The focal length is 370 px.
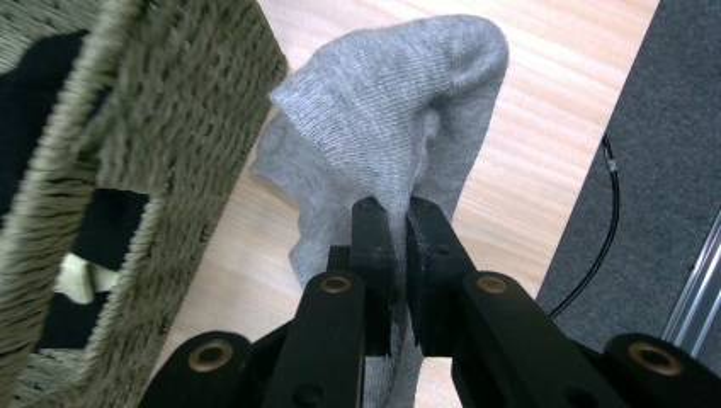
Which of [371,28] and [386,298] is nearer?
[386,298]

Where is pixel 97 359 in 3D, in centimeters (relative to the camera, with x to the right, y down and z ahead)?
(-10.4, 6.2, 14.5)

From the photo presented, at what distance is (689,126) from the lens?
32.98 inches

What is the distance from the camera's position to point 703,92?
83.7 centimetres

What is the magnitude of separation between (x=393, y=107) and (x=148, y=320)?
160 mm

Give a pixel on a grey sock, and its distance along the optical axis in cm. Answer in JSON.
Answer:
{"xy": [391, 128], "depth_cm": 9.1}

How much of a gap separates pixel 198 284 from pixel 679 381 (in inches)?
8.32

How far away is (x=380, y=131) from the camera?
0.091m

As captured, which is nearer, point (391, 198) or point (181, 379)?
point (181, 379)

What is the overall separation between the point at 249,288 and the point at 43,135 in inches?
5.03

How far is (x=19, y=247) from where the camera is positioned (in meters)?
0.093

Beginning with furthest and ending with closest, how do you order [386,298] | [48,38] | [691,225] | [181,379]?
[691,225], [48,38], [386,298], [181,379]

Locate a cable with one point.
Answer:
(614,204)

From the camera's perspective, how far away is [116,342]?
0.155m

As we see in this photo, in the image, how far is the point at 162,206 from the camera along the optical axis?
144 millimetres

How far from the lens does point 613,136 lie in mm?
844

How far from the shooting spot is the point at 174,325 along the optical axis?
0.211 metres

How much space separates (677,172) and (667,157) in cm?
4.2

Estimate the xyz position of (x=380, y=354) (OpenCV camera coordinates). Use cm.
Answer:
(0.5, 3.4, 8.3)
